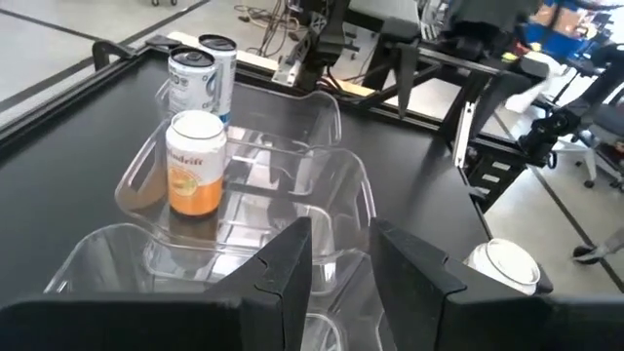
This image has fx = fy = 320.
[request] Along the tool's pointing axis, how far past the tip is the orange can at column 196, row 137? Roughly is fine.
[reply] Measured along the approach axis, the fingertips are short of the orange can at column 196, row 137 by 23 centimeters.
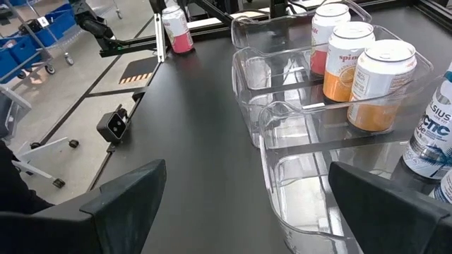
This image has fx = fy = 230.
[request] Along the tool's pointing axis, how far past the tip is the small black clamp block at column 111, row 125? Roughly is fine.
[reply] Measured along the approach axis, the fingertips are short of the small black clamp block at column 111, row 125 by 33 centimeters.
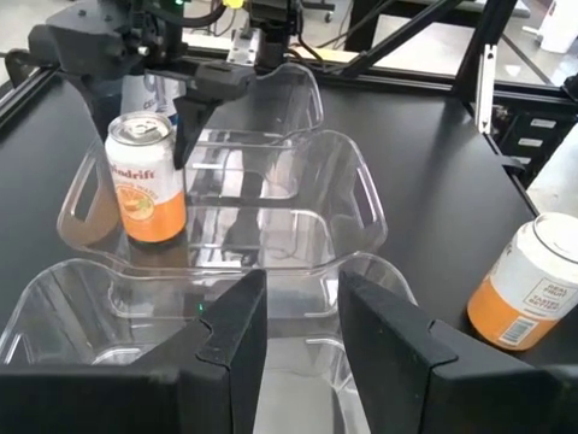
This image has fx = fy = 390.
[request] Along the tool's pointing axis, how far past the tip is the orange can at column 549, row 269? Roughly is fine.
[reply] Measured along the approach axis, the fingertips are short of the orange can at column 549, row 269 by 16 centimeters.
